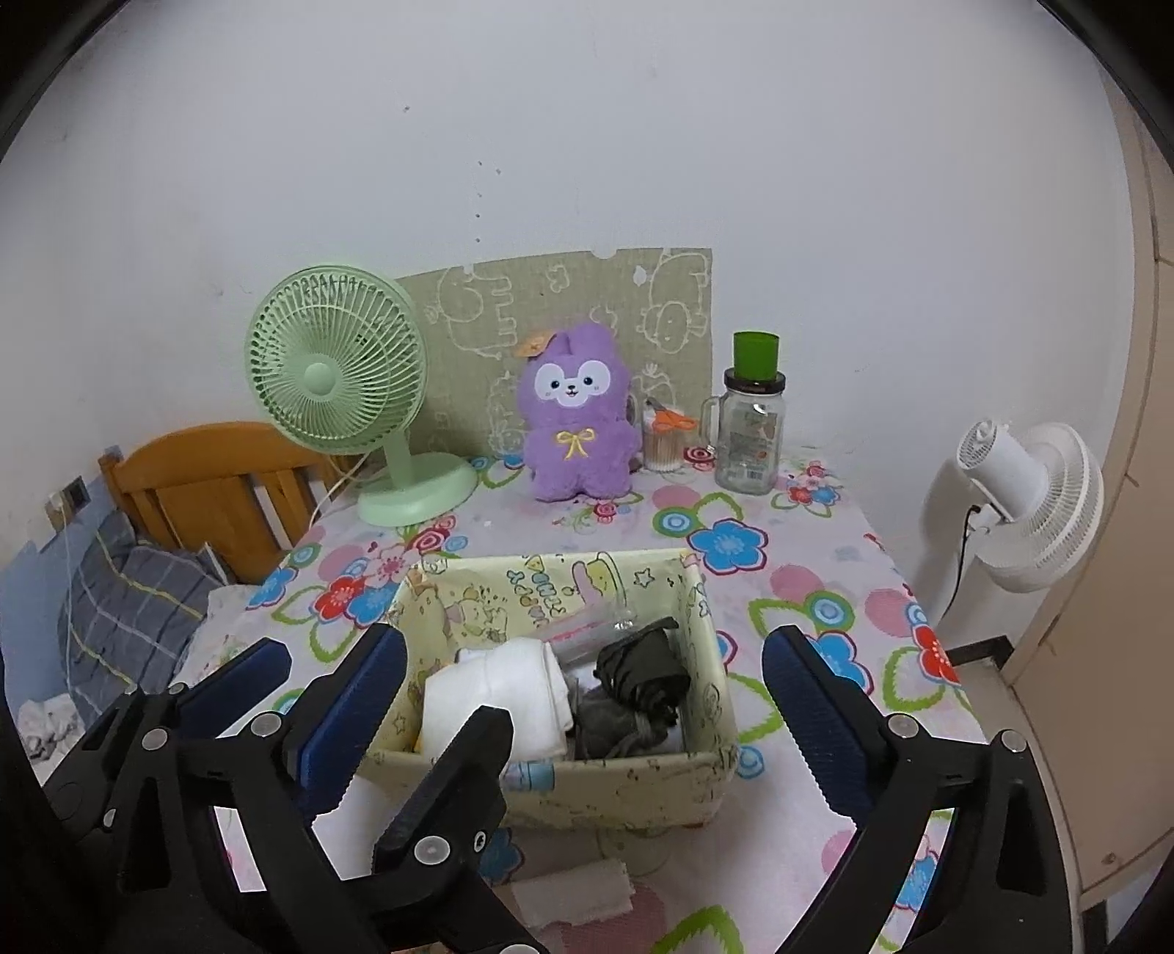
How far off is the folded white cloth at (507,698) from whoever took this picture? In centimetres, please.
22.0cm.
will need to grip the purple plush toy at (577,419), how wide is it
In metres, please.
0.125m.
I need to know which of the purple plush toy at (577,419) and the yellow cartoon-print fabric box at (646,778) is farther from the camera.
The purple plush toy.
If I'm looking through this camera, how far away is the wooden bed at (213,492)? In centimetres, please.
71.4cm.
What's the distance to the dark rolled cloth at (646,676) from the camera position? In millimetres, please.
222mm.
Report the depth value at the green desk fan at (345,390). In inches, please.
15.5in.
